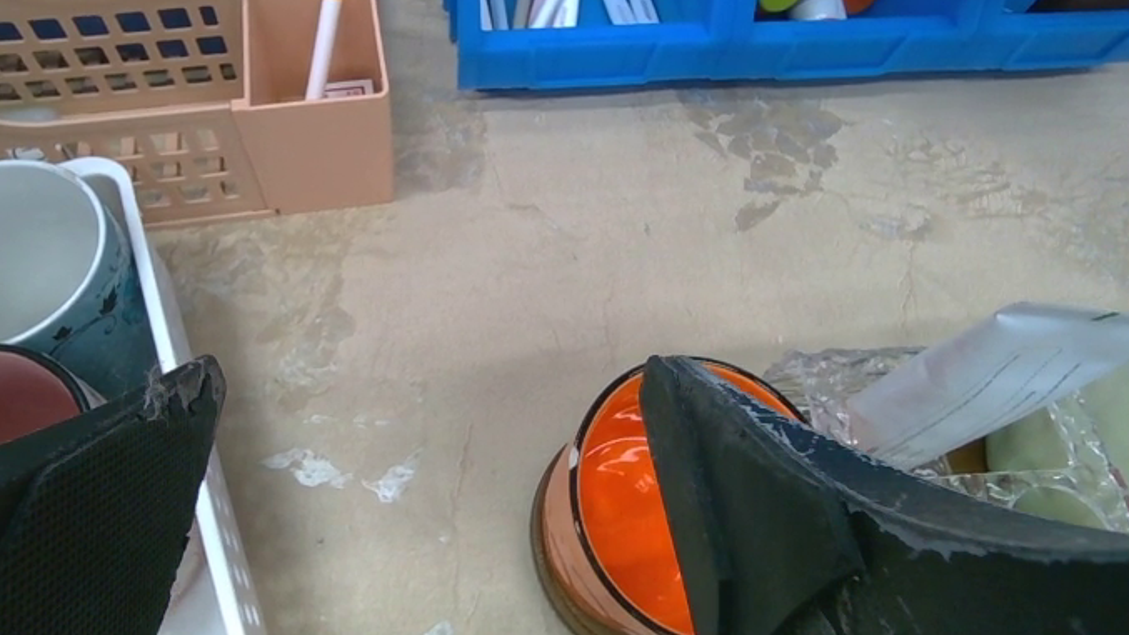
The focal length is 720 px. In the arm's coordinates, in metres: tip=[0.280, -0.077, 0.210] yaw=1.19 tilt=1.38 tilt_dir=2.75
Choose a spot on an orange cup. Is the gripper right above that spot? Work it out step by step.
Orange cup: pixel (607, 504)
Going straight down, the gripper lands at: (439, 541)
Offset right in the image ~ 0.068 m
Offset up in the image ~ 0.010 m
Image right, in the arm's axes = (cos(yaw), sin(yaw)) = (cos(1.19), sin(1.19)) = (0.372, 0.928)
Image up, in the arm's axes = (-sin(yaw), cos(yaw)) = (-0.928, 0.372)
Move = offset right * image right + offset up * image up = 0.068 * (0.372, 0.928) + 0.010 * (-0.928, 0.372) = (0.016, 0.067) m
Goal = tip + move = (0.280, -0.077) + (0.016, 0.067) = (0.296, -0.010) m
Length of the move = sqrt(0.016**2 + 0.067**2) = 0.069 m
Lined up (within 0.02 m)? 0.069 >= 0.02, so no
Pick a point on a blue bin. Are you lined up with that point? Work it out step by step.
Blue bin: pixel (938, 27)
Going straight down, the gripper lands at: (439, 541)
Offset right in the image ~ 0.282 m
Offset up in the image ~ 0.277 m
Image right, in the arm's axes = (cos(yaw), sin(yaw)) = (cos(1.19), sin(1.19)) = (0.372, 0.928)
Image up, in the arm's axes = (-sin(yaw), cos(yaw)) = (-0.928, 0.372)
Move = offset right * image right + offset up * image up = 0.282 * (0.372, 0.928) + 0.277 * (-0.928, 0.372) = (-0.152, 0.365) m
Goal = tip + move = (0.280, -0.077) + (-0.152, 0.365) = (0.128, 0.288) m
Length of the move = sqrt((-0.152)**2 + 0.365**2) = 0.395 m
Lined up (within 0.02 m)? 0.395 >= 0.02, so no
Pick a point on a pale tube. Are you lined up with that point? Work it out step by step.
Pale tube: pixel (329, 19)
Going straight down, the gripper lands at: (439, 541)
Offset right in the image ~ -0.065 m
Offset up in the image ~ 0.232 m
Image right, in the arm's axes = (cos(yaw), sin(yaw)) = (cos(1.19), sin(1.19)) = (0.372, 0.928)
Image up, in the arm's axes = (-sin(yaw), cos(yaw)) = (-0.928, 0.372)
Move = offset right * image right + offset up * image up = -0.065 * (0.372, 0.928) + 0.232 * (-0.928, 0.372) = (-0.239, 0.026) m
Goal = tip + move = (0.280, -0.077) + (-0.239, 0.026) = (0.041, -0.051) m
Length of the move = sqrt((-0.239)**2 + 0.026**2) = 0.240 m
Lined up (within 0.02 m)? 0.240 >= 0.02, so no
